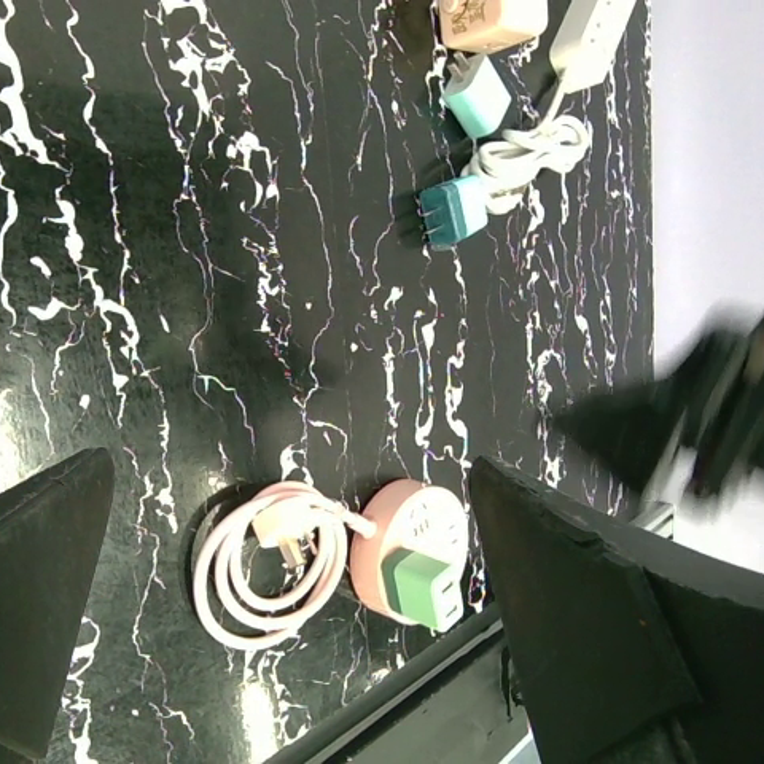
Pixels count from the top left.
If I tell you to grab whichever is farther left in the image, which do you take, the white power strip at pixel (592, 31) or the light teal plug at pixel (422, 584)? the light teal plug
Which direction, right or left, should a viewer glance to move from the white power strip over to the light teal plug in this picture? left
